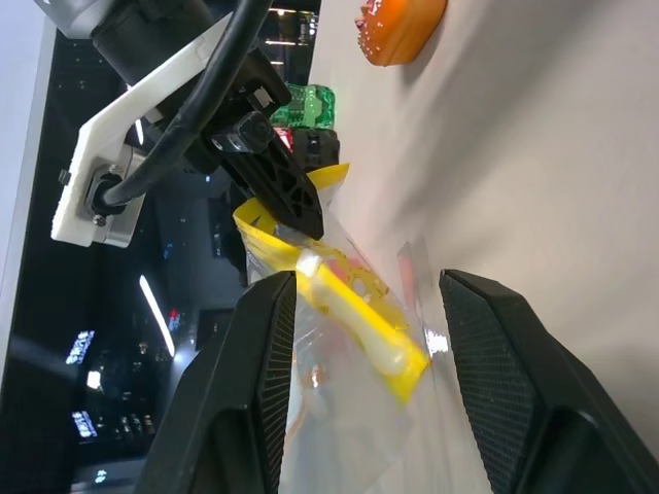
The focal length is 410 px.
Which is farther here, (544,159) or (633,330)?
(544,159)

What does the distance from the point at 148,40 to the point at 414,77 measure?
7.15 inches

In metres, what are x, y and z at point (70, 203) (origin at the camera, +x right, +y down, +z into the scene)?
(-0.096, -0.018, 0.149)

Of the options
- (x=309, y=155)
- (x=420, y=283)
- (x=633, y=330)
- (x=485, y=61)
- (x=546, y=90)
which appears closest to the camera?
(x=633, y=330)

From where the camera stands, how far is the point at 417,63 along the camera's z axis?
0.28 m

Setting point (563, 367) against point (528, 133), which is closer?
point (563, 367)

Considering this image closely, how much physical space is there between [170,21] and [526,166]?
0.15m

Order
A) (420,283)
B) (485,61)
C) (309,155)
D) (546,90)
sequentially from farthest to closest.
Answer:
1. (309,155)
2. (420,283)
3. (485,61)
4. (546,90)

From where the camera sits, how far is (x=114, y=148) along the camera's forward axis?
0.495 ft

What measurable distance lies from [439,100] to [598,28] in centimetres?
12.2

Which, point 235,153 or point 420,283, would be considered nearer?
point 235,153

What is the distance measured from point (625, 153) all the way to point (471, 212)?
0.09m

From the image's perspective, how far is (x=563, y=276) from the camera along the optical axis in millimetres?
142

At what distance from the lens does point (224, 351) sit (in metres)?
0.07

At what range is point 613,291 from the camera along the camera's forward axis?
12.1 centimetres

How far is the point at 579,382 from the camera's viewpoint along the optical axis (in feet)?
0.20

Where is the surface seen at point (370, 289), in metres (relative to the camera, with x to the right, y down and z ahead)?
(0.017, 0.016, 0.168)

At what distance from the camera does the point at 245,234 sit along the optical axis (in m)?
0.19

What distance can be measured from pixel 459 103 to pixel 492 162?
50 mm

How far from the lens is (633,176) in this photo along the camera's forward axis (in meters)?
0.11

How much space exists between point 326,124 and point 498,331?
535mm

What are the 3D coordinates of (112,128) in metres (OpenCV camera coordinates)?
(-0.079, -0.045, 0.147)

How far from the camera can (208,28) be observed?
0.16 m
